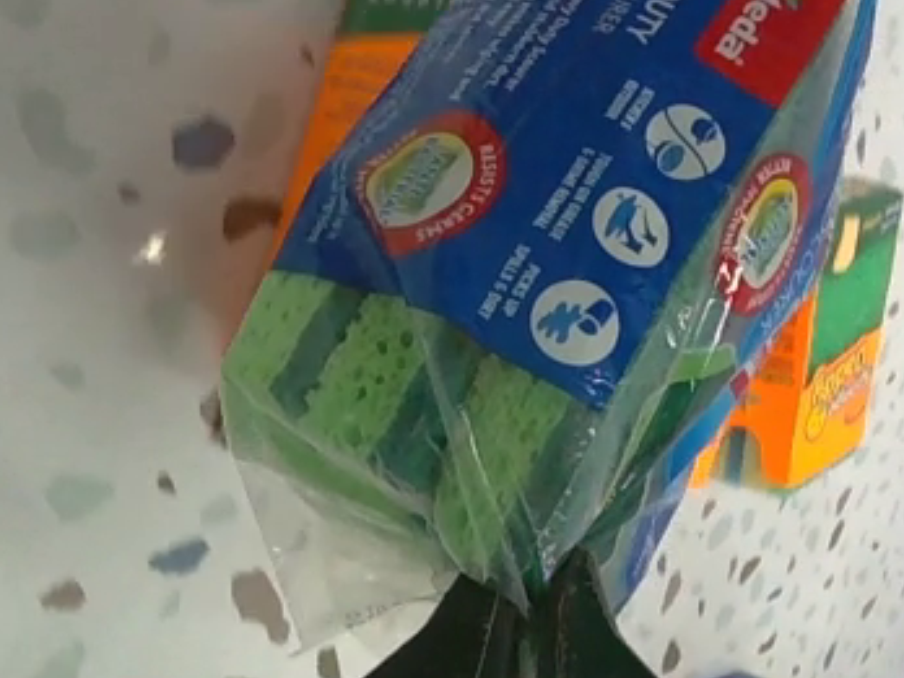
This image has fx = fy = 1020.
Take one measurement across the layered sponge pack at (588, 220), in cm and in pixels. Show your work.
Real size ≈ 6.8 cm
Endpoints: (387, 89), (768, 337)
Apparent size = √((768 - 387)² + (337 - 89)²) = 455 px
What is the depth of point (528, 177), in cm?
13.6
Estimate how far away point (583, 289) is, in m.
0.130
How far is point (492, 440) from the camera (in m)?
0.126
